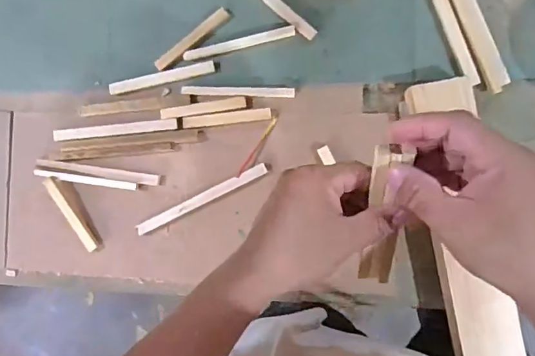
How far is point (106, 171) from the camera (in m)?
0.603
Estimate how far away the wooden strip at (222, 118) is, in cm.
57.7
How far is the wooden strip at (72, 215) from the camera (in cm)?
60.1
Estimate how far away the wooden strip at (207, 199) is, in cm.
57.3
